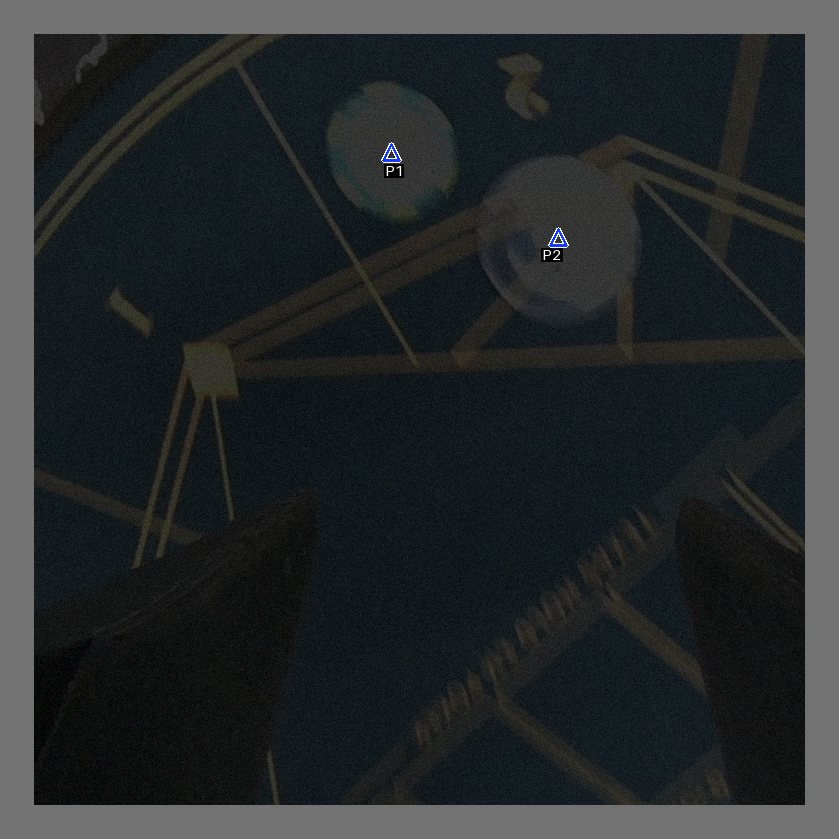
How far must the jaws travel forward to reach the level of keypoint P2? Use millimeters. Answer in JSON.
{"result_mm": 108}
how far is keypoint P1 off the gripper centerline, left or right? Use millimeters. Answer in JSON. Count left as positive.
{"left_mm": 33}
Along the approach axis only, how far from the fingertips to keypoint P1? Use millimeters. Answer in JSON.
{"result_mm": 124}
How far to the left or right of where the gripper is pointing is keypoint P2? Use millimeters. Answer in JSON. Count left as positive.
{"left_mm": -20}
